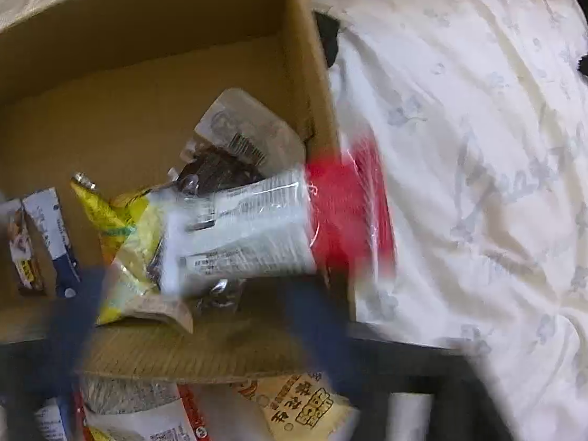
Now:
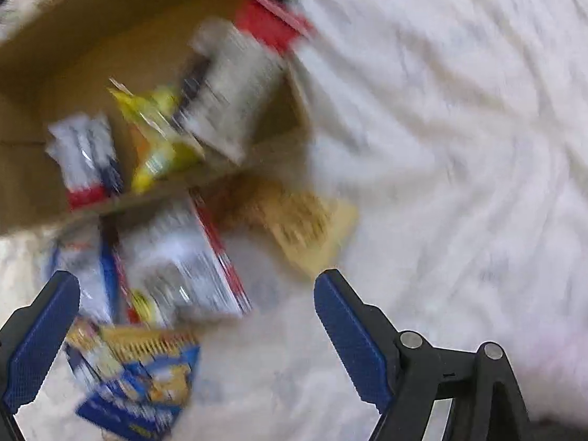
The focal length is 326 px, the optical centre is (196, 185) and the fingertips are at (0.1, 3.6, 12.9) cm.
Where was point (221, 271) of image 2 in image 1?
out of view
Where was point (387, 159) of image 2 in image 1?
[411, 330]
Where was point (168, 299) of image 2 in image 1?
out of view
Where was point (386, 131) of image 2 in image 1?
[418, 295]
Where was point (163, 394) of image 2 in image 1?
out of view
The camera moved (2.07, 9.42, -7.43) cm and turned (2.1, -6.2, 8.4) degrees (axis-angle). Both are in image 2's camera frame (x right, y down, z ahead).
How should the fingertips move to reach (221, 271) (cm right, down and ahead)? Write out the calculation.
In image 1: out of view, so can't triangulate
Depth ≈ 21.0 cm
Right of the camera ≈ 1.7 cm
Down from the camera ≈ 5.7 cm
From the fingertips = (right, down, depth) - fingertips = (1.7, 5.7, 21.0) - (0.1, 3.6, 12.9) = (1.6, 2.1, 8.1) cm
If I closed now, would that point be between the fingertips? no
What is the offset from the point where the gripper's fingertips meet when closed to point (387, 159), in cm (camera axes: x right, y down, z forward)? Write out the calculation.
In image 1: (411, 330)
Lens distortion: too large to triangulate
Depth ≈ 21.1 cm
Right of the camera ≈ 14.2 cm
Down from the camera ≈ -1.9 cm
From the fingertips = (right, down, depth) - fingertips = (14.2, -1.9, 21.1) - (0.1, 3.6, 12.9) = (14.1, -5.5, 8.2) cm
If I closed now, would that point be between the fingertips? no
